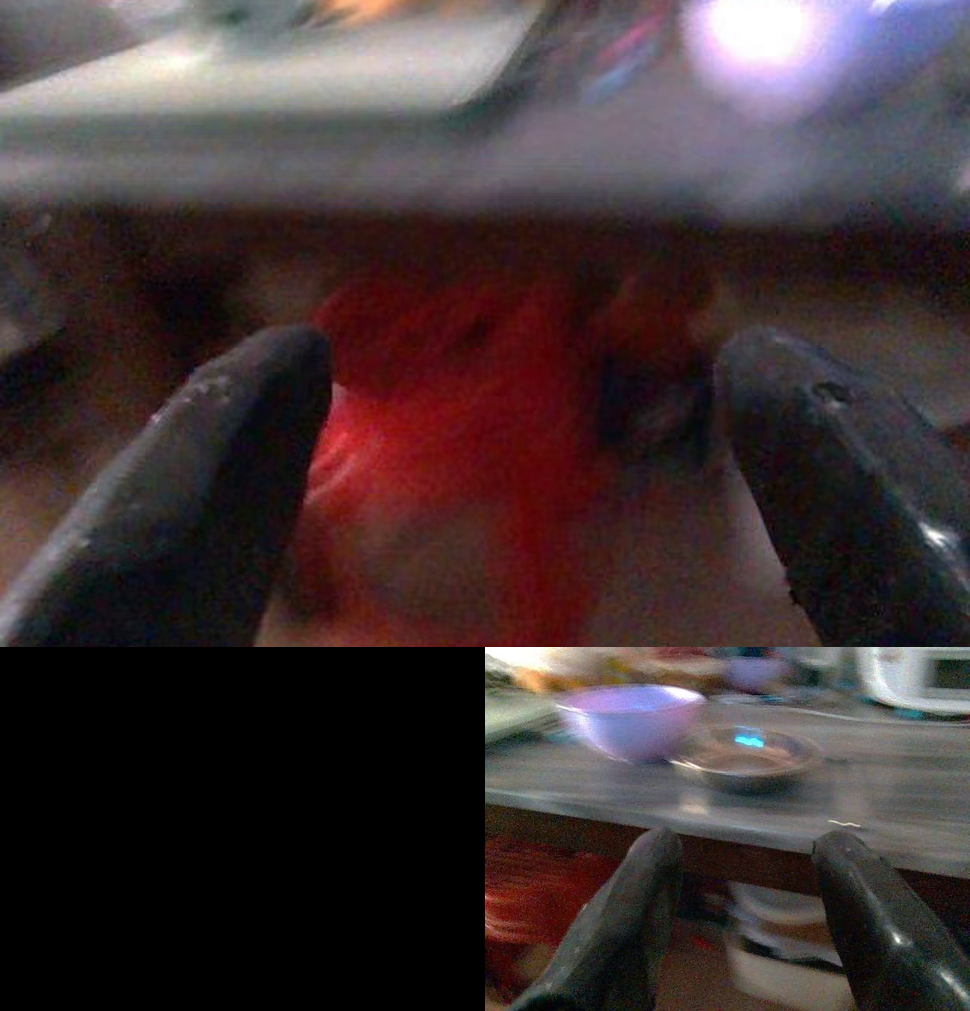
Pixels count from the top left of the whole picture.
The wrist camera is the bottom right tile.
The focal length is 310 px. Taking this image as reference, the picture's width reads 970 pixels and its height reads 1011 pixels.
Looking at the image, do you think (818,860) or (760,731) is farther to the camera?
(760,731)

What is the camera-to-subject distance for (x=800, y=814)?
9.23 inches

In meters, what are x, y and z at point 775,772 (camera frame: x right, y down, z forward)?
(0.043, -0.045, 0.266)

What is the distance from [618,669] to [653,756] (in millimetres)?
374

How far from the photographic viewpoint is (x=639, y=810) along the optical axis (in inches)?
9.79

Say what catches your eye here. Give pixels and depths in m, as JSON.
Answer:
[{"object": "shallow metal dish", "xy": [746, 757], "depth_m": 0.313}]

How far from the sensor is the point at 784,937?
0.647 meters

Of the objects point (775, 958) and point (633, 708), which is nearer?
point (633, 708)

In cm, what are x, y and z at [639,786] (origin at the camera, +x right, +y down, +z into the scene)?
(-7.8, -3.4, 27.6)

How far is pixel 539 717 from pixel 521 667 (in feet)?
0.754

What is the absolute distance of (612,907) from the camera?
0.061m

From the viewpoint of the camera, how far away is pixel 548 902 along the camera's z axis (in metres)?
0.508

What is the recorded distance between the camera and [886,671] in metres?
0.498

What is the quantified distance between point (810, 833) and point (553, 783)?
0.235 m

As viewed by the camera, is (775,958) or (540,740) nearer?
(540,740)

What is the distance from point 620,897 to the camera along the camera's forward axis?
6.3 centimetres

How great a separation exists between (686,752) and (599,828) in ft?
0.375

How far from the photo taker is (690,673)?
57.0cm
